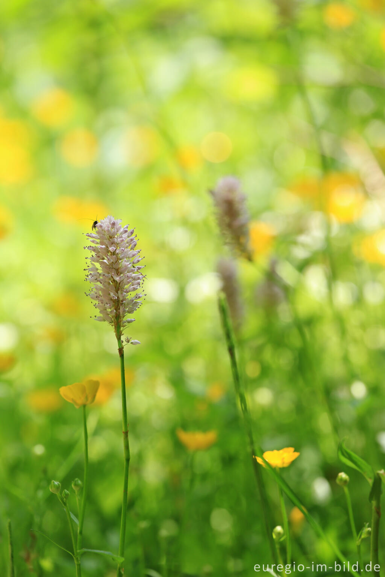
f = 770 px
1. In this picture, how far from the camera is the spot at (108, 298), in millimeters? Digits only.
319
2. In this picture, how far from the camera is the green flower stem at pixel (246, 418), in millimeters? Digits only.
333
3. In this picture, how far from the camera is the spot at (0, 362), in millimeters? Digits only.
466
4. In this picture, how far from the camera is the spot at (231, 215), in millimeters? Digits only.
416
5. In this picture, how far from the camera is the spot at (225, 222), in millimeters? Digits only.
413
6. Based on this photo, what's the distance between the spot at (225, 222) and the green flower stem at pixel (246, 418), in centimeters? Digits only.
12.2
